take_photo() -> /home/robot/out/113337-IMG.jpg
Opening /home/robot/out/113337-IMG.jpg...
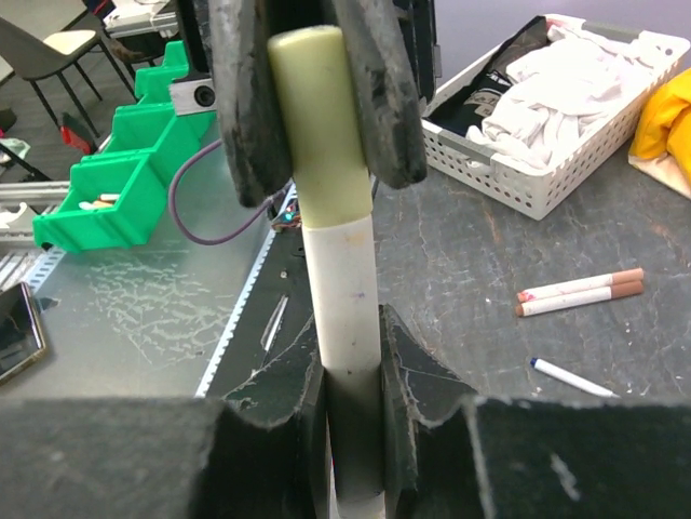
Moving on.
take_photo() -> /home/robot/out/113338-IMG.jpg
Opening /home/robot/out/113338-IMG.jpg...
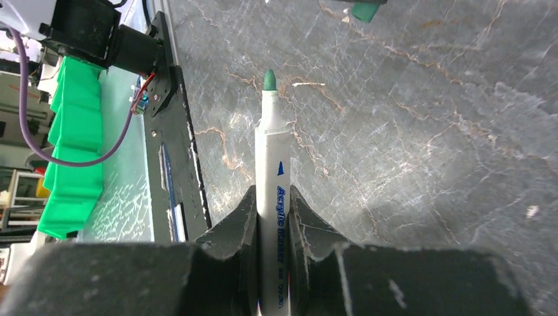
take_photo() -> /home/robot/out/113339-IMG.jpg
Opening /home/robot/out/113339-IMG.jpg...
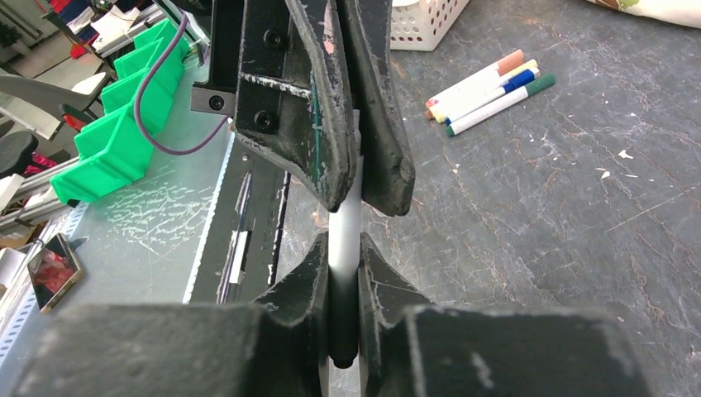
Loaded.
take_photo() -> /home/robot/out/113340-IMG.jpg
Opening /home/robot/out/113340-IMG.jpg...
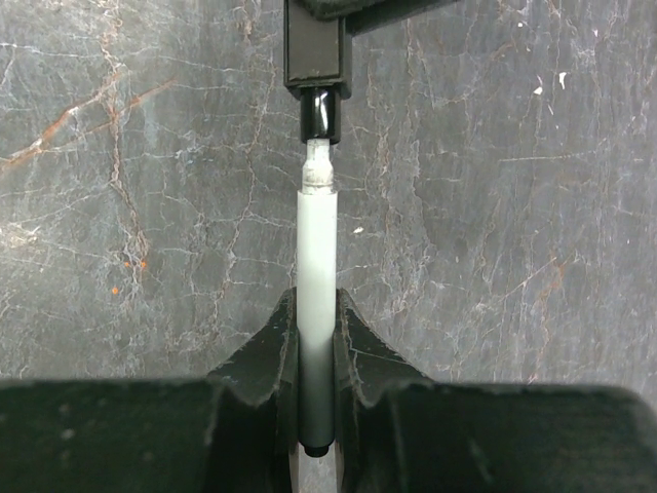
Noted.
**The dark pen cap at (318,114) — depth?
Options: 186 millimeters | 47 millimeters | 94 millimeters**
94 millimeters

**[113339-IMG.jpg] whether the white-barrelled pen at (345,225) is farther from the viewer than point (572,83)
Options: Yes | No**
No

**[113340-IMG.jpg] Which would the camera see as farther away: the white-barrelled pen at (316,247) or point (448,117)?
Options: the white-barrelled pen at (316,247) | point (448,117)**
point (448,117)

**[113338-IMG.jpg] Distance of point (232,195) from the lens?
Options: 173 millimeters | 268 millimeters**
268 millimeters

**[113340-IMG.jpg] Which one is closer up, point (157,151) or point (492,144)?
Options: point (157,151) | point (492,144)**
point (157,151)

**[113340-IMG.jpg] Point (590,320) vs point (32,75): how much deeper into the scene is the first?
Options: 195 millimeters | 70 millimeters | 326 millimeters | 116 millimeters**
195 millimeters

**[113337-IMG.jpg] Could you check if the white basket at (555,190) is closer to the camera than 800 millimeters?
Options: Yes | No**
Yes

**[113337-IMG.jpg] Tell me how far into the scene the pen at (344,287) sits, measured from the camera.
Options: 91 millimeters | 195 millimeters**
91 millimeters

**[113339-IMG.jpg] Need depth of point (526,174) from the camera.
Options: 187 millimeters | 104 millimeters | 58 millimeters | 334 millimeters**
334 millimeters

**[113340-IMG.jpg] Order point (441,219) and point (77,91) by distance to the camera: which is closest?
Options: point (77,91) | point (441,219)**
point (77,91)

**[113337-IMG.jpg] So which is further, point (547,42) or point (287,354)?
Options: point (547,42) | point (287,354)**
point (547,42)

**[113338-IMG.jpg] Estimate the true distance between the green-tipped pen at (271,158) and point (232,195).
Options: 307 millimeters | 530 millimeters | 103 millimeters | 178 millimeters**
178 millimeters

